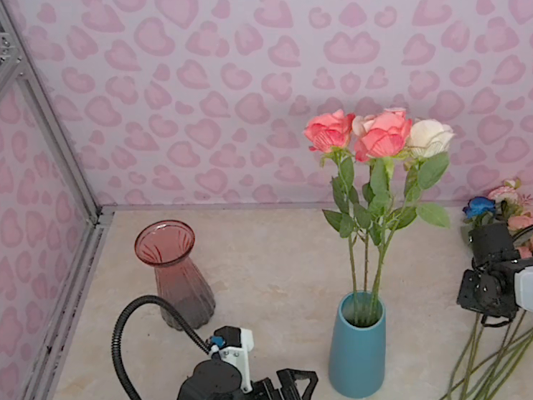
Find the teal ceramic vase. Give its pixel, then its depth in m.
(359, 331), 0.783 m
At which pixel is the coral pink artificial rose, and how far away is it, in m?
(330, 132), 0.717 m
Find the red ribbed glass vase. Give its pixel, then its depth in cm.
(165, 245), 92.5 cm
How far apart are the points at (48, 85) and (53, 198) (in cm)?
23.3
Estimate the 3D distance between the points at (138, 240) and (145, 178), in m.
0.357
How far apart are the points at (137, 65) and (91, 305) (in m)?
0.474
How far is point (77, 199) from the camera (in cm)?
120.8
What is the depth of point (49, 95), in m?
1.042
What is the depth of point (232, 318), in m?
1.038
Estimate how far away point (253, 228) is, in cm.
120.3
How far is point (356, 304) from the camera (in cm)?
82.0
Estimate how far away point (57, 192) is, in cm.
114.3
